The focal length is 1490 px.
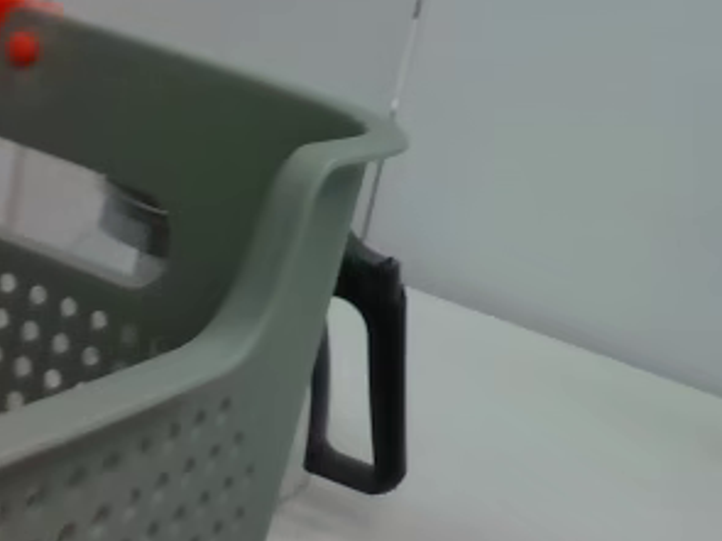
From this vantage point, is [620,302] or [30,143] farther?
[620,302]

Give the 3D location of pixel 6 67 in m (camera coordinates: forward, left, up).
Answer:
(0.403, 0.093, 0.054)

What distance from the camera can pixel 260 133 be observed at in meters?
0.371

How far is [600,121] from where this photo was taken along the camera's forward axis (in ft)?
2.915

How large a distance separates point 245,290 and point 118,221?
28.4 centimetres

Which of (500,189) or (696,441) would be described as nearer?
(696,441)

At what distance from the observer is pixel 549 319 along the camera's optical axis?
922 mm

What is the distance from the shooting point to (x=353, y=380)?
29.64 inches

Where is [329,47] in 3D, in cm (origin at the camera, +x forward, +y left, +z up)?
(82.4, 1.8, 12.3)

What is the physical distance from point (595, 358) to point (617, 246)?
0.070 m

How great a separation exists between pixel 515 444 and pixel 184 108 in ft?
1.255

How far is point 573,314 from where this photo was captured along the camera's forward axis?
3.004 ft

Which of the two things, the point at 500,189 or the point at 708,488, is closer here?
the point at 708,488

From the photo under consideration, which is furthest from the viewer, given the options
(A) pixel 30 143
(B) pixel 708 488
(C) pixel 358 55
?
(C) pixel 358 55

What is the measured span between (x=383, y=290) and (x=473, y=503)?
5.41 inches

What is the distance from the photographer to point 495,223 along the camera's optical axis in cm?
92.5

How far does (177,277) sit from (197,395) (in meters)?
0.121

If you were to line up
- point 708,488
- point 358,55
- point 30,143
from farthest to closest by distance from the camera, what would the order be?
1. point 358,55
2. point 708,488
3. point 30,143

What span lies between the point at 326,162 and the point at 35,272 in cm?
14.3

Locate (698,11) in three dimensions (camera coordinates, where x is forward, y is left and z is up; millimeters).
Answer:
(856, -197, 152)

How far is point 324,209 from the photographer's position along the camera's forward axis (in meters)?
0.296

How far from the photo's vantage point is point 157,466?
27.9 cm

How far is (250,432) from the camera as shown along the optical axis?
1.043 ft
